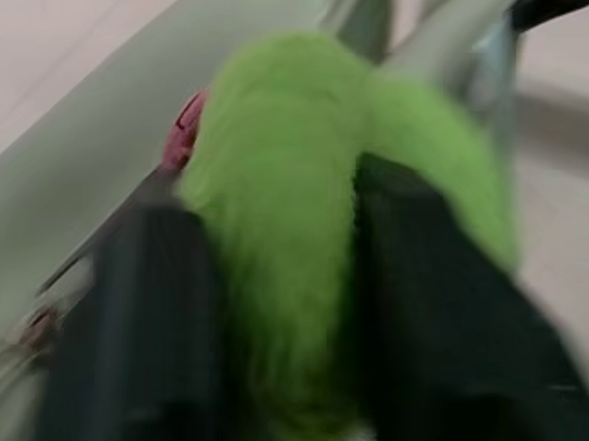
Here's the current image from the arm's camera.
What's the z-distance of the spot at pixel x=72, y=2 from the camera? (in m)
0.433
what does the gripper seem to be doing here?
it looks like it's grabbing or holding a soft item between its fingers.
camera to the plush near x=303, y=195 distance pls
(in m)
0.077
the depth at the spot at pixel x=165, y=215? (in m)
0.073
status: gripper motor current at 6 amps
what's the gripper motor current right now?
it's at 6 amps.
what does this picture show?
it's a blurry close-up of something bright green and fuzzy between two dark gripper fingers, with pale surfaces and a small reddish item behind it.
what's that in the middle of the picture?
it's a fuzzy, bright green thing that looks like a soft toy.
